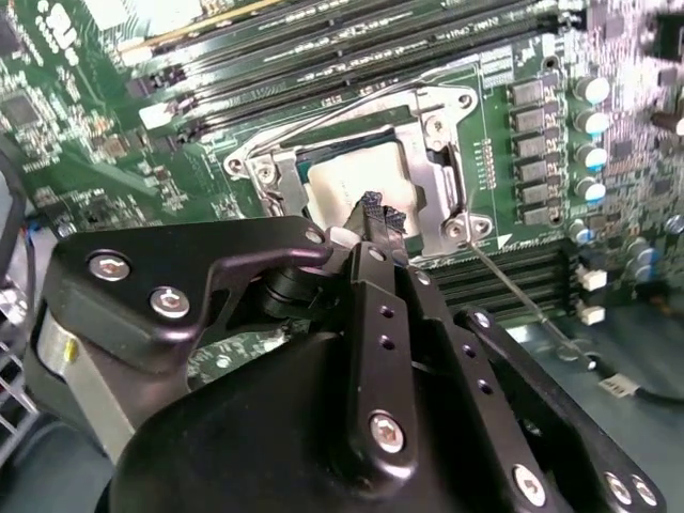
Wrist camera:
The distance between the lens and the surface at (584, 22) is 13.0cm.
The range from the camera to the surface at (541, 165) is 16.5cm.
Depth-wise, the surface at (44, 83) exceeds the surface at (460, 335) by 6.2cm.
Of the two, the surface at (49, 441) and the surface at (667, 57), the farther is the surface at (49, 441).
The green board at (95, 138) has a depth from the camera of 17.0cm.
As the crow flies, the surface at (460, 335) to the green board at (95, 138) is 16.0cm.
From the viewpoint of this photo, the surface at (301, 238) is 10.9cm away.
